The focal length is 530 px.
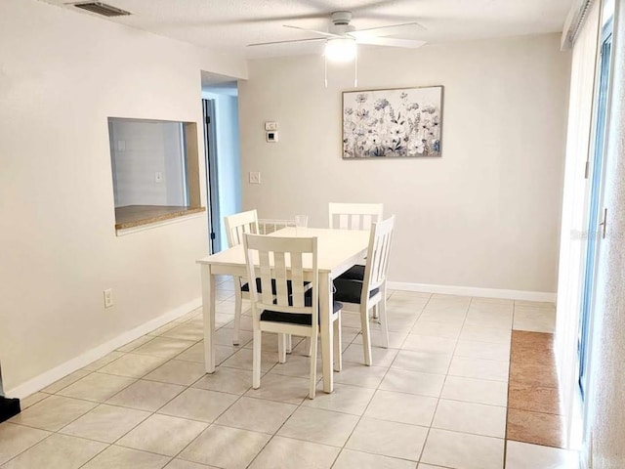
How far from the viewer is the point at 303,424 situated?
264 centimetres

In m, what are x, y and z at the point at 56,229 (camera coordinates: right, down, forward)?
(-1.54, -0.03, 3.18)

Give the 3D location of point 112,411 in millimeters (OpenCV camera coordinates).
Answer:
(-1054, 936, 2801)

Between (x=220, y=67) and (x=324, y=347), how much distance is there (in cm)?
300

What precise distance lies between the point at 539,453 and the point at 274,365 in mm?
1615

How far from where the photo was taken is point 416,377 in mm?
3158

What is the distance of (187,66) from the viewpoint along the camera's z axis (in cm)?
440

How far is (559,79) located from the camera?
4.28 meters

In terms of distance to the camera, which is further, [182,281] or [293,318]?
[182,281]

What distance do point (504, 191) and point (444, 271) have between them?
89cm

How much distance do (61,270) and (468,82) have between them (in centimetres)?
350

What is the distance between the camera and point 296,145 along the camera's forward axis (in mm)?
5207

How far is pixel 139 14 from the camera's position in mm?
3418

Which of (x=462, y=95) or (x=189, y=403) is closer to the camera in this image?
(x=189, y=403)

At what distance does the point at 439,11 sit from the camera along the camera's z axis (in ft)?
11.4

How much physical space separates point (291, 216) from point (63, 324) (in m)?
2.57

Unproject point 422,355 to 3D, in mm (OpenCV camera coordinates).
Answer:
(722, 793, 3488)

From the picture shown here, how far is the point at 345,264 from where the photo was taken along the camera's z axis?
122 inches

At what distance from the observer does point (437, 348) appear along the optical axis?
360cm

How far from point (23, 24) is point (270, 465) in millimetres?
2667
